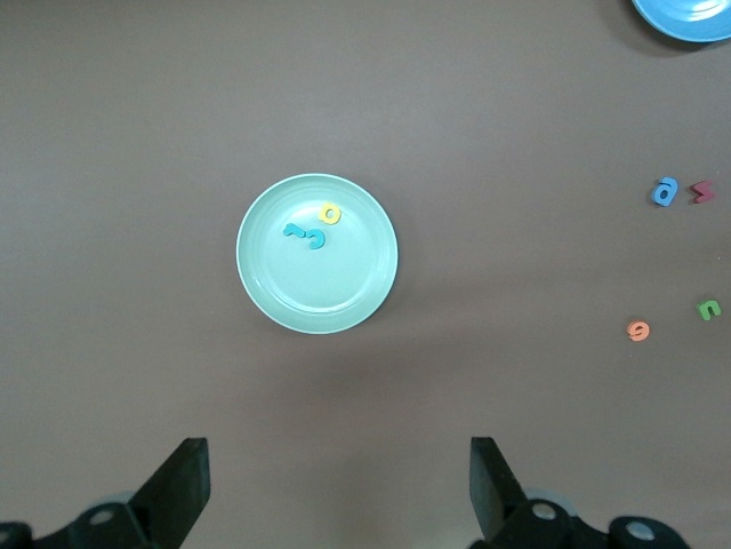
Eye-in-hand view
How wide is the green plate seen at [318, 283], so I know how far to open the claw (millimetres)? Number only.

197

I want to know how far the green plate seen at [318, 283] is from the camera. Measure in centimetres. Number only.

56.6

